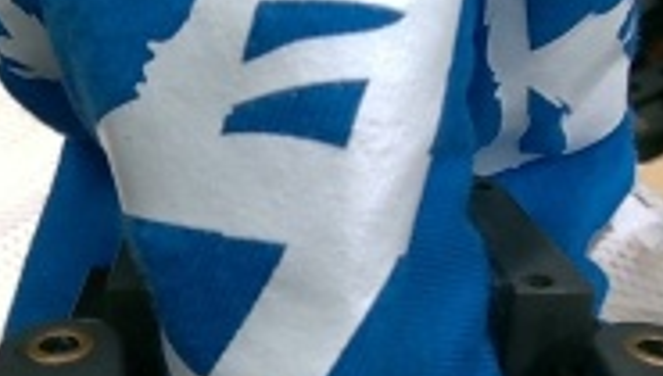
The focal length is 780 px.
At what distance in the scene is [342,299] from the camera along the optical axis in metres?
0.068

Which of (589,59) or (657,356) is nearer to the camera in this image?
(657,356)

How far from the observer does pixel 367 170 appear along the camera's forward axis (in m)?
0.066

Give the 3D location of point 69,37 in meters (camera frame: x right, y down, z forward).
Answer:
(-0.025, -0.015, 0.074)

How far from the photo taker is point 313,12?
0.214 ft

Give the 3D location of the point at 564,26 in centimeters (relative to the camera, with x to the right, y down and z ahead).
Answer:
(2.8, -1.9, 9.7)

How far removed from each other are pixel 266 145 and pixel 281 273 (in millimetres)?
11

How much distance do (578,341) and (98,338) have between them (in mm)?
50

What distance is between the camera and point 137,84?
7.1 cm

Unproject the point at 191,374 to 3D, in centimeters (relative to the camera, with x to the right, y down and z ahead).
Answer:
(-1.3, 1.7, 7.1)

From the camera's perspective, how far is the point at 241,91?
0.222 feet

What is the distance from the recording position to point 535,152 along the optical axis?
113mm

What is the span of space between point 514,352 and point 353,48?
38mm

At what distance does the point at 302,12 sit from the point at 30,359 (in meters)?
0.041

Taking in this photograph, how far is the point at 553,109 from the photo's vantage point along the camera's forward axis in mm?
105

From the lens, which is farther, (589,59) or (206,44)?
(589,59)

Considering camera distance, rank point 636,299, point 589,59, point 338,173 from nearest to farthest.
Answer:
point 338,173 → point 589,59 → point 636,299

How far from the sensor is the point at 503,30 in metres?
0.098

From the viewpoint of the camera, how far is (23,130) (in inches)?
16.54

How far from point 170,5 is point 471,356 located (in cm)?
4.5

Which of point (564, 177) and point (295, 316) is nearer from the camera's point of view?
point (295, 316)

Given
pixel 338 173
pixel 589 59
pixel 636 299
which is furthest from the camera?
pixel 636 299
